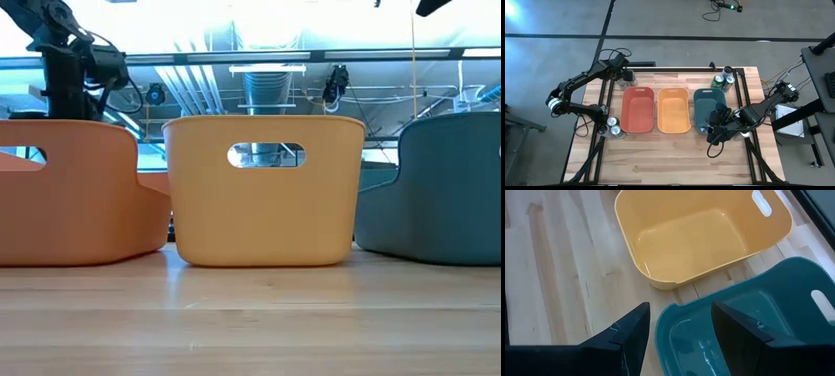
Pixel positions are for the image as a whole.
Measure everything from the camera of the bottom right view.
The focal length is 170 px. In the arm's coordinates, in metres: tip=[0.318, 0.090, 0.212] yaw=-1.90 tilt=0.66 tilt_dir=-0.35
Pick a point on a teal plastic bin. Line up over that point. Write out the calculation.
Teal plastic bin: at (770, 299)
Where the gripper would land: (672, 325)
Gap right in the image ≈ 0.205 m
Gap up in the image ≈ 0.053 m
Image right, in the arm's axes = (cos(yaw), sin(yaw)) = (cos(-1.90), sin(-1.90)) = (-0.323, -0.946)
Image up, in the arm's axes = (-sin(yaw), cos(yaw)) = (0.946, -0.323)
Move = gap right × image right + gap up × image up = 0.205 × (-0.323, -0.946) + 0.053 × (0.946, -0.323) = (-0.016, -0.211) m
New position = tip + move = (0.318, 0.090) + (-0.016, -0.211) = (0.302, -0.121) m
Length of the move = √((-0.016)² + (-0.211)²) = 0.212 m
Lined up already (within 0.02 m)? 0.212 ≥ 0.02, so no
